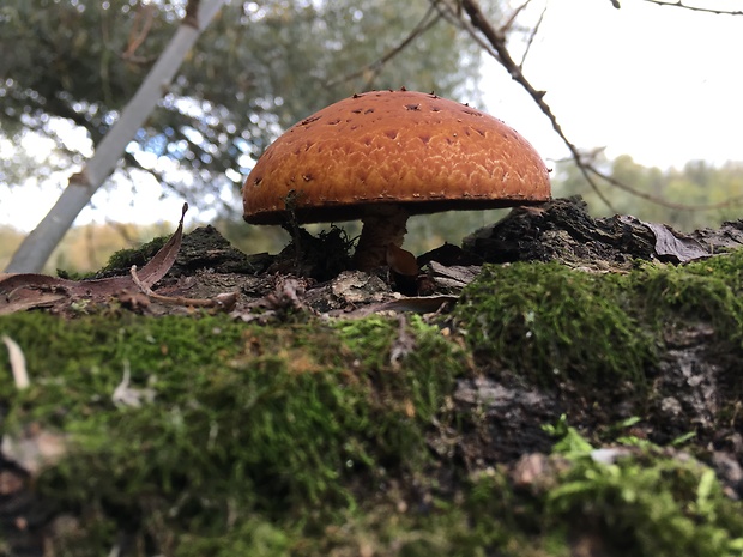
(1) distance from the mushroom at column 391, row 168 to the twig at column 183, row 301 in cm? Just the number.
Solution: 7.5
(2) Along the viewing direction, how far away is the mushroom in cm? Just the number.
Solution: 23.4
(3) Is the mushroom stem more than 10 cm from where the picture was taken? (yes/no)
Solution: Yes.
